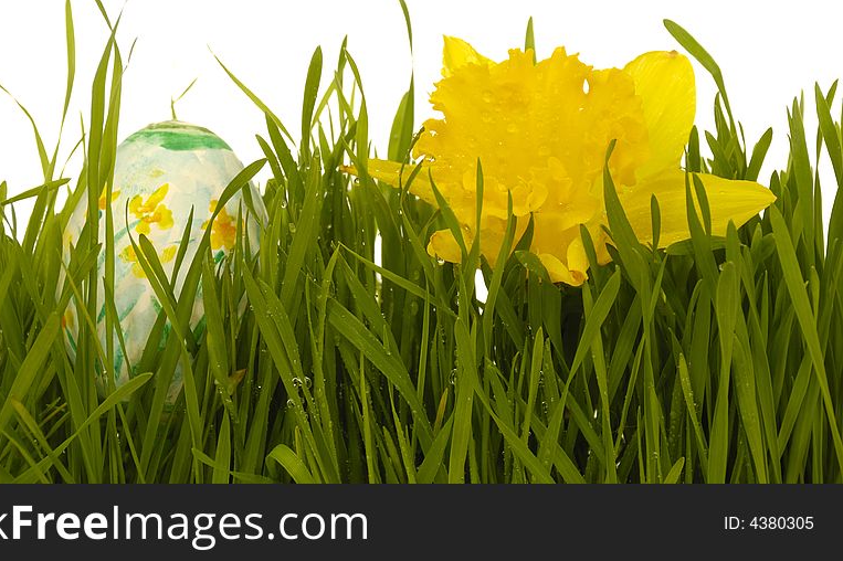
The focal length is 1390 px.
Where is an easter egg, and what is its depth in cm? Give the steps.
Position in the image: (160, 215)
Opposite edges: (103, 385), (198, 127)
Apparent size = √((198 − 103)² + (385 − 127)²) = 275 px
Actual size ≈ 6.1 cm
Distance from the camera = focal length × actual size ÷ apparent size = 1390 × 6.1 ÷ 275 = 30.8 cm
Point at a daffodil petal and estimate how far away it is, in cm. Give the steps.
Position in the image: (676, 204)
Opposite edges: (623, 209), (775, 198)
Apparent size = √((775 − 623)² + (209 − 198)²) = 152 px
Actual size ≈ 3.1 cm
Distance from the camera = focal length × actual size ÷ apparent size = 1390 × 3.1 ÷ 152 = 28.3 cm
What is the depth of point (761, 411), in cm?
28.0
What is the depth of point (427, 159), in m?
0.298
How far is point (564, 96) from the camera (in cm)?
28.9
